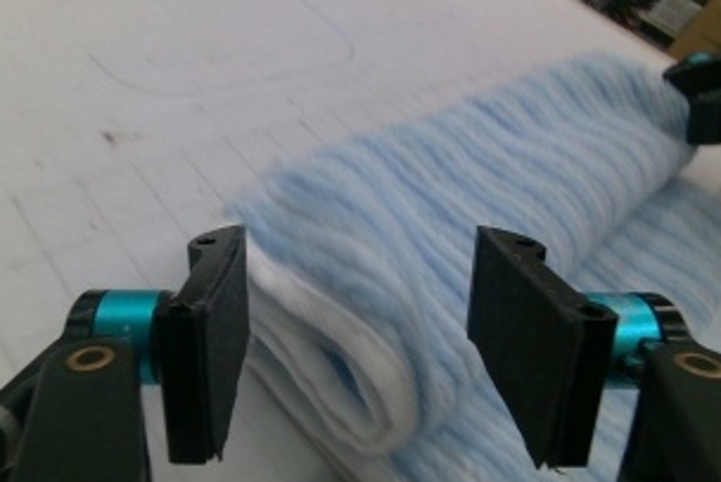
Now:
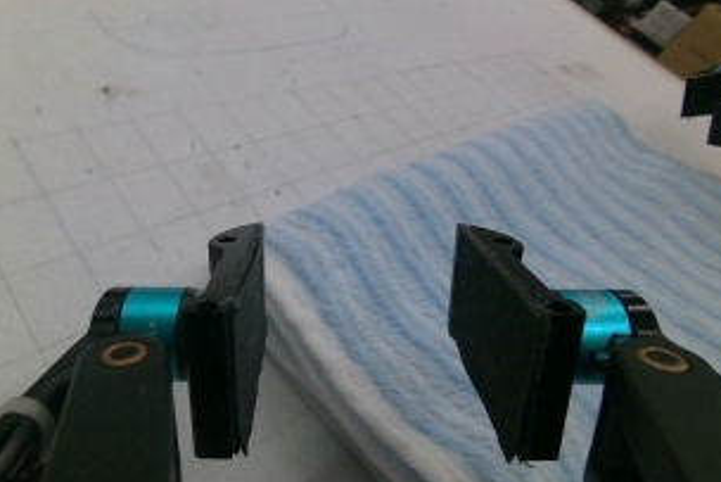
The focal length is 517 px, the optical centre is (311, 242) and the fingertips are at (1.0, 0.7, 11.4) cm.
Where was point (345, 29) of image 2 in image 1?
[351, 51]
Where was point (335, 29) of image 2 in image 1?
[341, 52]
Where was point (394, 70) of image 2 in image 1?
[405, 90]
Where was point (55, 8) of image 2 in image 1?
[55, 54]
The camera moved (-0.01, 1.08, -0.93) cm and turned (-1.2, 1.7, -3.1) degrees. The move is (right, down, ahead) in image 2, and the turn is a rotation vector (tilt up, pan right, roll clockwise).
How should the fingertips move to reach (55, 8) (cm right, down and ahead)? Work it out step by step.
Same point in image 1: (55, 54)
Lens distortion: small
With the camera's turn undone = (55, 54) rotated by (1.2, -1.7, 3.1) degrees = (45, 24)
Parallax in y = 24 − 8 = 16 px
Pixels from centre = 24 − 242 = -218 px
Depth = (focal length × move down − pixels from centre × move ahead) ÷ parallax = (517 × 1.08 − (-218) × (-0.93)) ÷ 16 = (558.36 − 202.74) ÷ 16 = 355.62 ÷ 16 = 22.2 cm
Right of the camera ≈ -11.1 cm
Down from the camera ≈ -10.2 cm
Offset = (right, down, depth) − fingertips = (-11.1, -10.2, 22.2) − (1.0, 0.7, 11.4) = (-12.1, -10.9, 10.8) cm
Between the fingers? no
